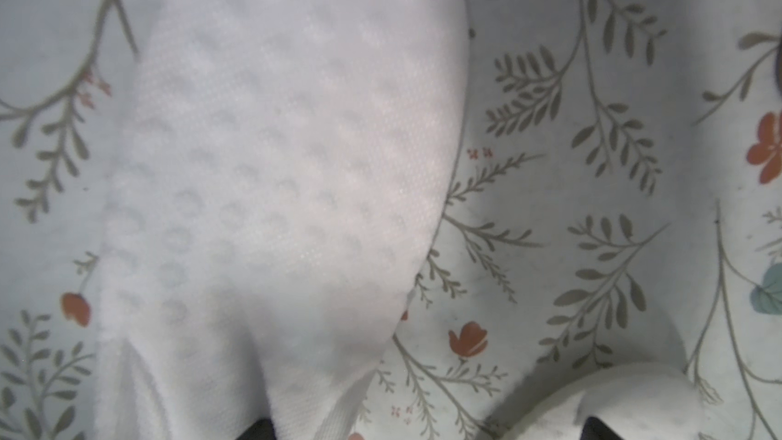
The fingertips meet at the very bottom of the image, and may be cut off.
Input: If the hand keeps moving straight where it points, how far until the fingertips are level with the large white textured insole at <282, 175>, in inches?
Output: About 0.5 in.
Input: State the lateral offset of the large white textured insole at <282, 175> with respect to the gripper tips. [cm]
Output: About 3.4 cm to the left, I think.
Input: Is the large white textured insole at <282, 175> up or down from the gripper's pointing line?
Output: It's up in the gripper's frame.
